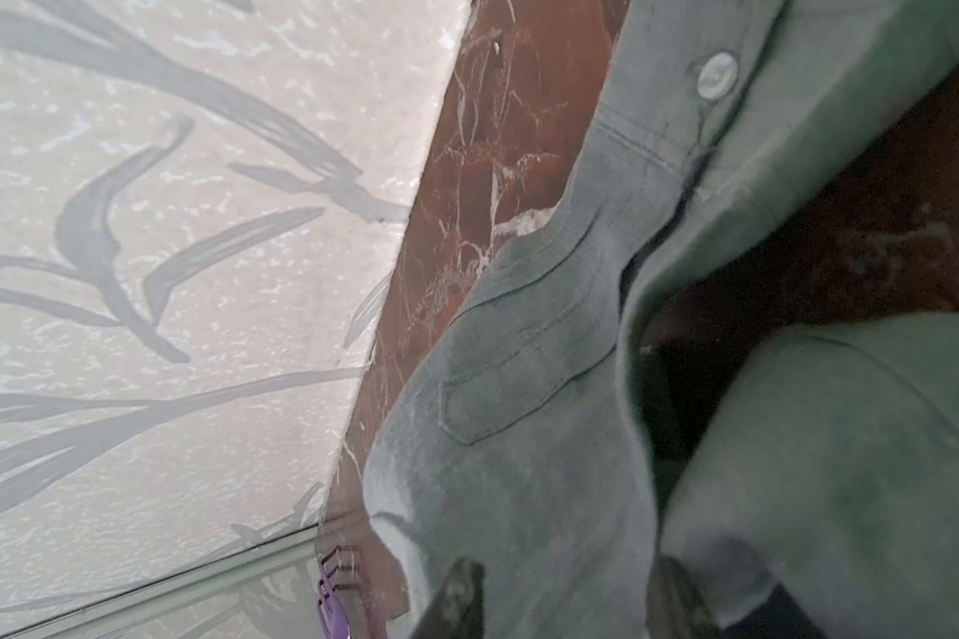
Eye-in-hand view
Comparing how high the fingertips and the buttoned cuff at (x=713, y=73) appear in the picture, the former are lower.
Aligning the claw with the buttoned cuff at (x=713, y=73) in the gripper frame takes 4 centimetres right and 6 centimetres up.
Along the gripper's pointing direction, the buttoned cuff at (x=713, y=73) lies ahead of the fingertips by 9 centimetres.
